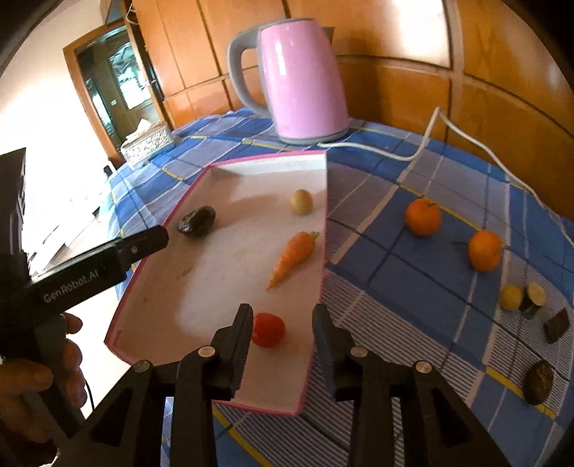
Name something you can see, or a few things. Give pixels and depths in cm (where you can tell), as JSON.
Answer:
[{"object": "carrot", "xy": [292, 259], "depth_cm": 18.8}, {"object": "small yellow fruit", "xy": [301, 202], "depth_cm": 22.8}, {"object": "dark avocado", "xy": [196, 221], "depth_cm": 23.2}, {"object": "dark round fruit", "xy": [537, 383]}, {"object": "pink-rimmed tray", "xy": [321, 215]}, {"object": "red tomato", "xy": [268, 329], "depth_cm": 14.4}]

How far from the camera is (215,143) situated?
1.624 feet

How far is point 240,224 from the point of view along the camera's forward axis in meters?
0.25

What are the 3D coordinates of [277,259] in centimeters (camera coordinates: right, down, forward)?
(-0.5, 0.8, 20.7)

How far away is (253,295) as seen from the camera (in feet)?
0.61

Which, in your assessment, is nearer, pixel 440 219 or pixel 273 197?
pixel 440 219

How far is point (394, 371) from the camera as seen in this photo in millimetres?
64

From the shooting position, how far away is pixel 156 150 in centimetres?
56.5

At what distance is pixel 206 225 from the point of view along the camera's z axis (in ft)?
0.78

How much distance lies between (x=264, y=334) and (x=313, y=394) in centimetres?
5.6

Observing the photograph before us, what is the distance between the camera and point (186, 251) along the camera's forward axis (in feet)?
0.79

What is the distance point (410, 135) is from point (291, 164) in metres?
0.26

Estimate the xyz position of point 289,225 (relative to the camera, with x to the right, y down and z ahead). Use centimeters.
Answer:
(0.7, -2.6, 23.3)

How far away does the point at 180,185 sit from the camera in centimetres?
37.7

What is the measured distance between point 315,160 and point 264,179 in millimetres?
77

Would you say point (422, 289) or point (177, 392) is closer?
point (177, 392)

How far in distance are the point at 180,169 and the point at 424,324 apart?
517 mm

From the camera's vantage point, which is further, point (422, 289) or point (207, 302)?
point (207, 302)
